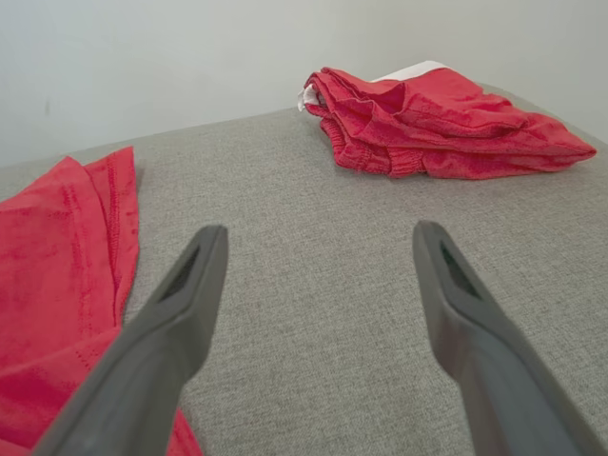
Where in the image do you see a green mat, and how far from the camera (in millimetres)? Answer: No green mat in view
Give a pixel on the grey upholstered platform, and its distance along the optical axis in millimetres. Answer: 583,276, 221 millimeters
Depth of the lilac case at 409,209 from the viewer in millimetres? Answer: Not in this picture
